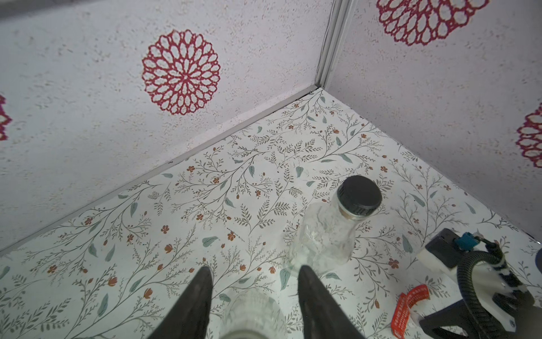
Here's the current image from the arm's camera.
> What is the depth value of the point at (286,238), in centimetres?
The depth is 37.7 cm.
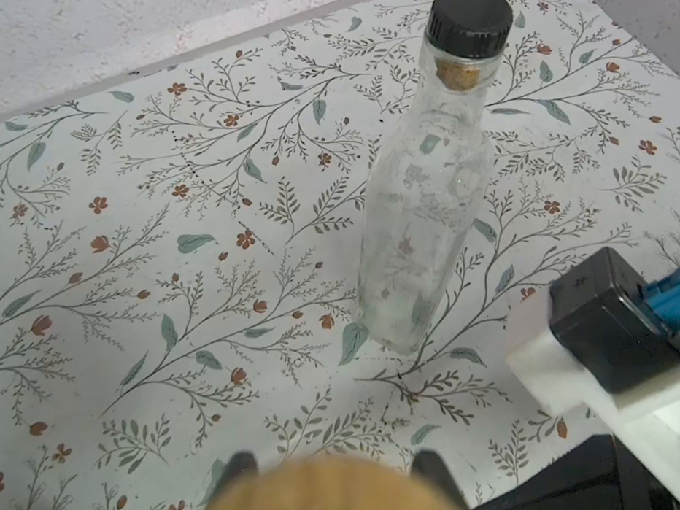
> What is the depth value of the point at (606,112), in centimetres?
The depth is 48.5 cm.
